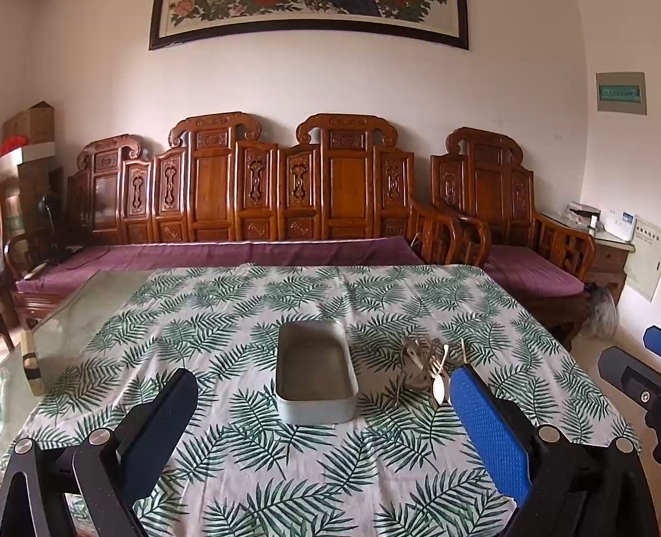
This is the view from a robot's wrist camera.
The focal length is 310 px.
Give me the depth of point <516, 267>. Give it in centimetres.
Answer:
That's 124.6 centimetres.
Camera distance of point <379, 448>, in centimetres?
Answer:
I'd say 38.6 centimetres.
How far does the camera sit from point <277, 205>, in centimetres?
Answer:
155.9 centimetres or so.
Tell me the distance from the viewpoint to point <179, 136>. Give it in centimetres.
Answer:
Approximately 145.9 centimetres.
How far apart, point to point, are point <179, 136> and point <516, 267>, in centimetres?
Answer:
182.3 centimetres or so.
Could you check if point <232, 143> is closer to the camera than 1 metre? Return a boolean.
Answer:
False
